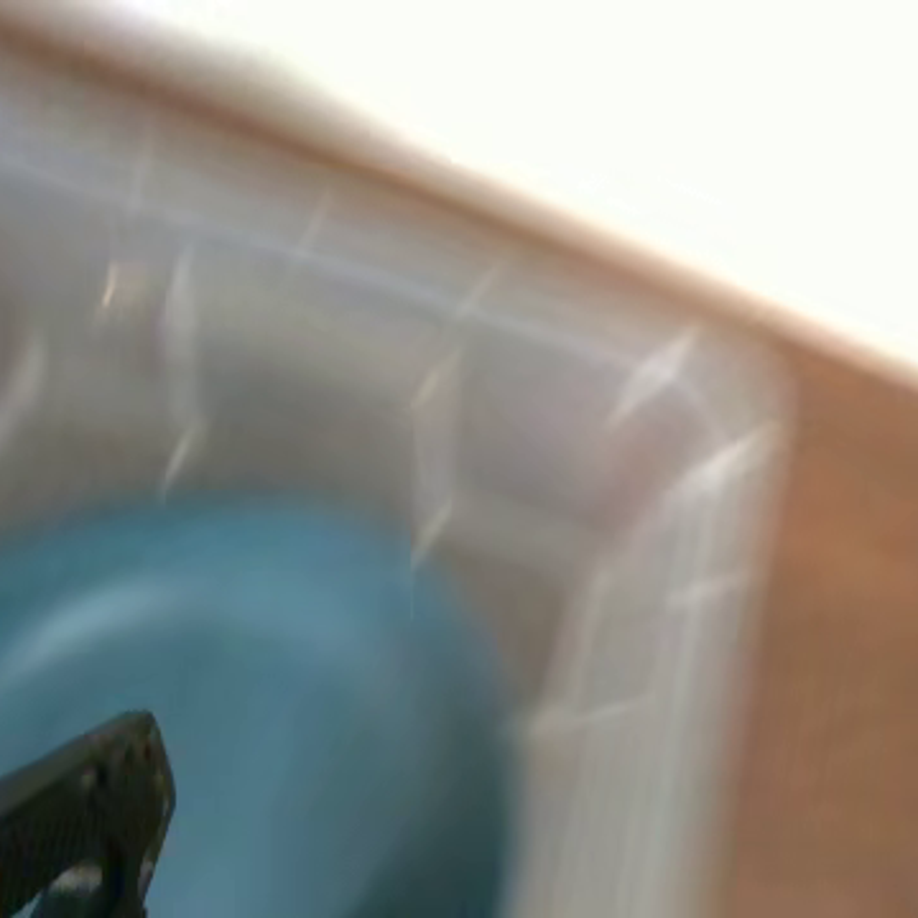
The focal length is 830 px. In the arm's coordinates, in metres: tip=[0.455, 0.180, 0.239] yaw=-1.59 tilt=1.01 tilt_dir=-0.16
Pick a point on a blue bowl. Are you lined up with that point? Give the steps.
Blue bowl: pixel (230, 613)
Where the gripper would land, going straight down: (424, 906)
Offset right in the picture ≈ -0.088 m
Offset up in the picture ≈ 0.103 m
Picture right, in the arm's axes = (cos(yaw), sin(yaw)) = (cos(-1.59), sin(-1.59)) = (-0.019, -1.000)
Picture up, in the arm's axes = (-sin(yaw), cos(yaw)) = (1.000, -0.019)
Move = offset right × picture right + offset up × picture up = -0.088 × (-0.019, -1.000) + 0.103 × (1.000, -0.019) = (0.105, 0.086) m
Goal = tip + move = (0.455, 0.180) + (0.105, 0.086) = (0.560, 0.266) m
Length of the move = √(0.105² + 0.086²) = 0.136 m
Lined up (within 0.02 m)? 0.136 ≥ 0.02, so no
